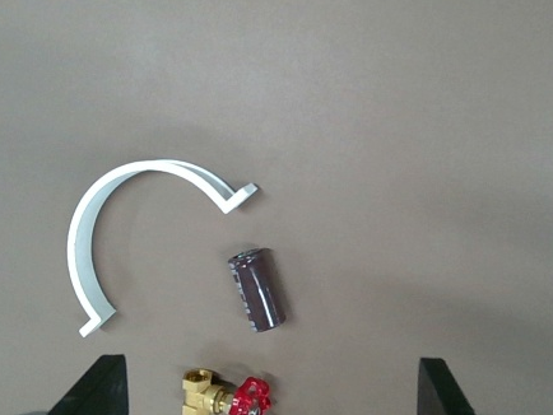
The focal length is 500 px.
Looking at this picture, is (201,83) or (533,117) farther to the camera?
(201,83)

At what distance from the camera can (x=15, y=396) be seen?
0.49m

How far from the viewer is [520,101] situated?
0.35 m

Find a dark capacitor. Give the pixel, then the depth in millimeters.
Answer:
(255,289), 392 millimeters

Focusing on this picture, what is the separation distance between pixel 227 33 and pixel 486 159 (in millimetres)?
225

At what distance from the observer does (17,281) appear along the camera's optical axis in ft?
1.55

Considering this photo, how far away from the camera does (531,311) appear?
36.8 centimetres

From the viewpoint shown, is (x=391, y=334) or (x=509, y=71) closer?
(x=509, y=71)

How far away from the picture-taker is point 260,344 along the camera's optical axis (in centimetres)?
42.4

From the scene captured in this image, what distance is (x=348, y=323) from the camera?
15.87 inches

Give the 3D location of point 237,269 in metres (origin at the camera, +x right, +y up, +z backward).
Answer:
(-0.030, -0.048, -0.392)

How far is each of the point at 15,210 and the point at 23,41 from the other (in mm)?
151

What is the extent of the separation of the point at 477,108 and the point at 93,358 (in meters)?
0.40

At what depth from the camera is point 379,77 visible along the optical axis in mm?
371

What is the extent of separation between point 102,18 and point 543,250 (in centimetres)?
40.0

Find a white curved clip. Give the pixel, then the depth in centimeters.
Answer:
[82,233], 43.2 centimeters

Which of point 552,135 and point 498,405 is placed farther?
point 498,405

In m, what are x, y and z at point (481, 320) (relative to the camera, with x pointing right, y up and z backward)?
(0.160, -0.088, -0.378)

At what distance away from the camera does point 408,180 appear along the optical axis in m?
0.38
